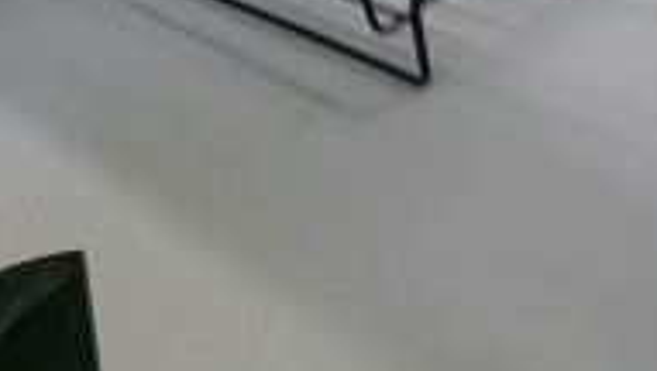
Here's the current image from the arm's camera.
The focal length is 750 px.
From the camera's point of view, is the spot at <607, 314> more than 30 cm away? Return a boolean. False
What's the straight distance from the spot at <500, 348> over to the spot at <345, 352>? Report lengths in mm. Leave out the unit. 44
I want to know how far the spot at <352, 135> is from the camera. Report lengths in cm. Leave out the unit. 27.9
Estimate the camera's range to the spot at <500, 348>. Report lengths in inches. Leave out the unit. 7.9
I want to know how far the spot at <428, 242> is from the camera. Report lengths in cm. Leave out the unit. 23.5
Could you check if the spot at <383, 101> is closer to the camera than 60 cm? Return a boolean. True
